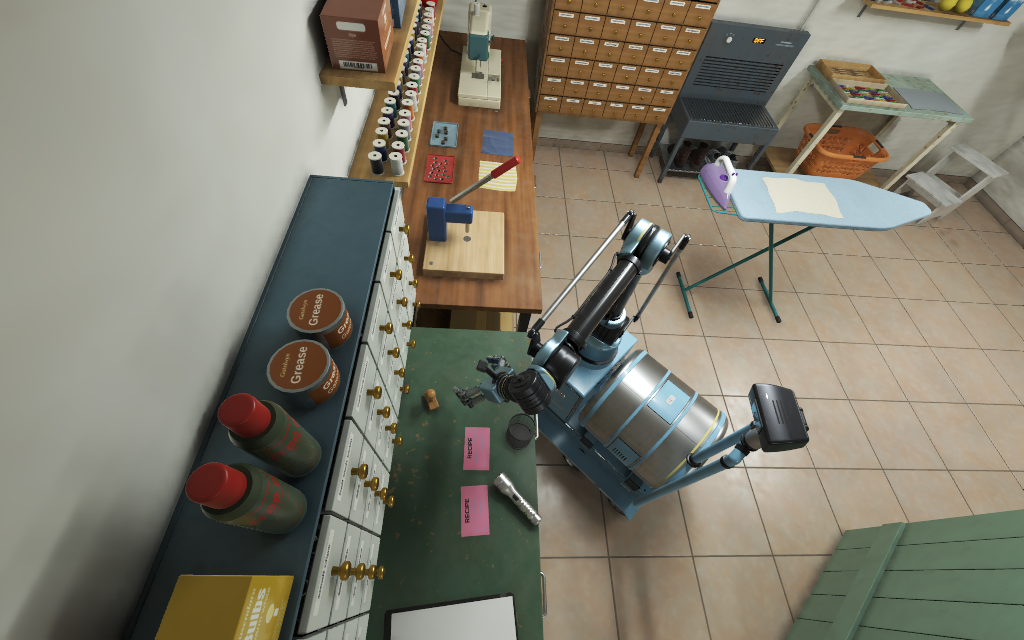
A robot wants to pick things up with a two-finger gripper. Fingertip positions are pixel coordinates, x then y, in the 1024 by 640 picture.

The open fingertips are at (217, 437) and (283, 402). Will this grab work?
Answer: Yes

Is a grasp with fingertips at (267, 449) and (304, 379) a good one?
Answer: No

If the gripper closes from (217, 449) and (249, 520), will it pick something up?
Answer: Yes

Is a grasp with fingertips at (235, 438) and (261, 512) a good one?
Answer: No

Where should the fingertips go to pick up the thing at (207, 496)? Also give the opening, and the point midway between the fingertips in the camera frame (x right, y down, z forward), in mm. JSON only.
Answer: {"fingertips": [[206, 521], [247, 460]], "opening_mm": 55, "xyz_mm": [-261, 155, 367]}

